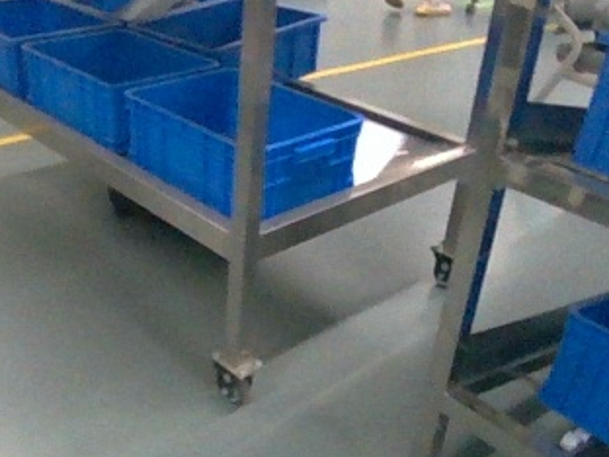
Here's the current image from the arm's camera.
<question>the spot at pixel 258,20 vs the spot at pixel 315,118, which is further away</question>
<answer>spot at pixel 315,118</answer>
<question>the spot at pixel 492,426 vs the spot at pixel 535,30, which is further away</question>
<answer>spot at pixel 492,426</answer>
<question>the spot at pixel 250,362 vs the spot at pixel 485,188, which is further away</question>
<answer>spot at pixel 250,362</answer>
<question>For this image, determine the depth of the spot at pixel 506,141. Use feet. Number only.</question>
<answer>3.7</answer>
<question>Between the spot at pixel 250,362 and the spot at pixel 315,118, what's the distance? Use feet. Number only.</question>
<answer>1.8</answer>
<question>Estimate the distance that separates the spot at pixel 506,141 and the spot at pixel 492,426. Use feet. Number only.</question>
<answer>1.5</answer>
